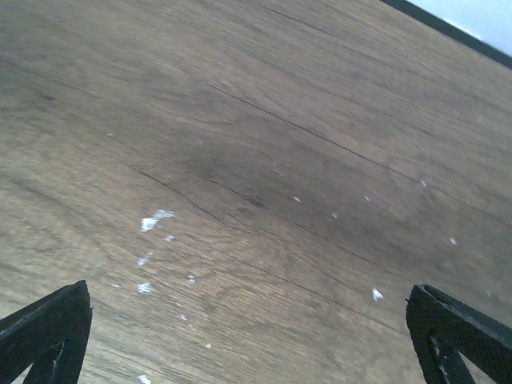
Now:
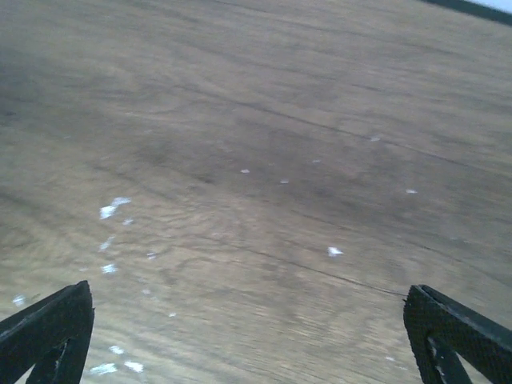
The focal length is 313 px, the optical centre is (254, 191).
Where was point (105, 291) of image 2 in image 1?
[137, 312]
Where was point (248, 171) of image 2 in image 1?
[299, 200]
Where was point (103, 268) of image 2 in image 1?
[138, 286]
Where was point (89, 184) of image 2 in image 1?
[130, 190]
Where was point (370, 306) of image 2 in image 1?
[407, 355]
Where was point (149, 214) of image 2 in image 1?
[193, 232]
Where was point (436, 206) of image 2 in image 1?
[474, 258]
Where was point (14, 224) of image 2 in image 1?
[42, 225]
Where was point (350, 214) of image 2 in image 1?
[395, 257]
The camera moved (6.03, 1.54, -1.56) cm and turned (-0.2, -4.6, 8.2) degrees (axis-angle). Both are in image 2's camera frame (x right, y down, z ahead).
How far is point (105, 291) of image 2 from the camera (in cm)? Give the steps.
In image 1: (137, 312)
Lens distortion: small
With the camera's turn undone = (137, 312) rotated by (0.2, 4.6, -8.2) degrees = (183, 321)
Disparity in x = 183 - 105 = 78 px
Pixels from centre = 183 - 254 = -71 px
Depth = (focal length × move right - pixels from centre × move ahead) / disparity = (313 × 6.03 - (-71) × (-1.56)) / 78 = (1887.39 - 110.76) / 78 = 1776.63 / 78 = 22.8 cm
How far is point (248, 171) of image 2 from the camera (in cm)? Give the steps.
In image 1: (299, 200)
Lens distortion: small
With the camera's turn undone = (299, 200) rotated by (0.2, 4.6, -8.2) degrees = (326, 191)
Disparity in x = 326 - 248 = 78 px
Pixels from centre = 326 - 254 = 72 px
Depth = (focal length × move right - pixels from centre × move ahead) / disparity = (313 × 6.03 - 72 × (-1.56)) / 78 = (1887.39 - (-112.32)) / 78 = 1999.71 / 78 = 25.6 cm
